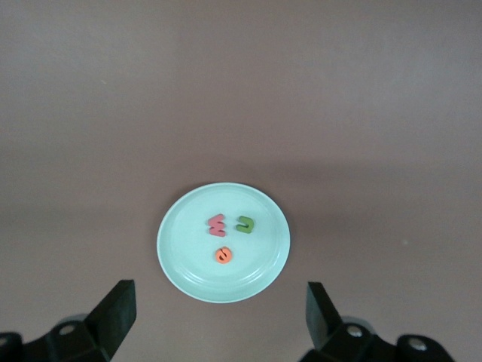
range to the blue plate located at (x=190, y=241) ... 17.5 inches
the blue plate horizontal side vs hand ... left
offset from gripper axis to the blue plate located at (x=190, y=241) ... left: 2.6 inches and down: 2.5 inches
